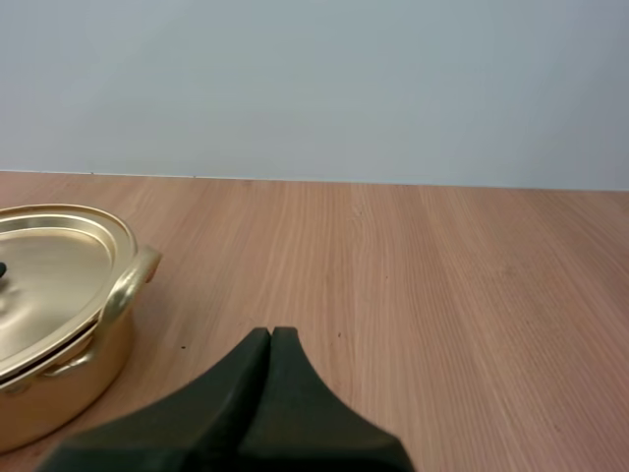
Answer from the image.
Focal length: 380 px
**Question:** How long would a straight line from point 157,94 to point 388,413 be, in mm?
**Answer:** 406

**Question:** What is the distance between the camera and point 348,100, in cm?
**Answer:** 42

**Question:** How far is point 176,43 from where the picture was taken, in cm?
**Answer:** 40

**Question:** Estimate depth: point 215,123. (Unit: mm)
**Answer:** 449

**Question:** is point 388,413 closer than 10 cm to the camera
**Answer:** No

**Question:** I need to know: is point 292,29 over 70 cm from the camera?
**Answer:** No

